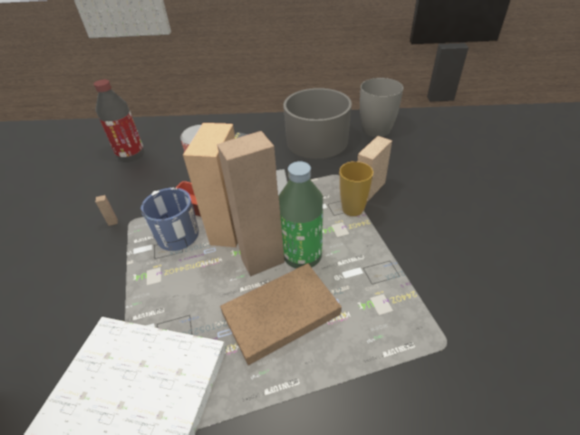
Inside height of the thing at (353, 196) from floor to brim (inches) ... 3.4
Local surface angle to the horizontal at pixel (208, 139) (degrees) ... 0
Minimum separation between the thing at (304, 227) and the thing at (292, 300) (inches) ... 0.2
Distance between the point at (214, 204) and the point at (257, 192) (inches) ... 4.5
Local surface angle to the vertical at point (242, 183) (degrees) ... 0
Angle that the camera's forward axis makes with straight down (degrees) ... 46
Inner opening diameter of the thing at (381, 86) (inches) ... 3.5
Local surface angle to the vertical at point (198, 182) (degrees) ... 0
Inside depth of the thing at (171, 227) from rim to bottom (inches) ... 2.9
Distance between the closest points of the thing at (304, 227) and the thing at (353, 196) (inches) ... 3.2
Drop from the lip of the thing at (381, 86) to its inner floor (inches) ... 4.2
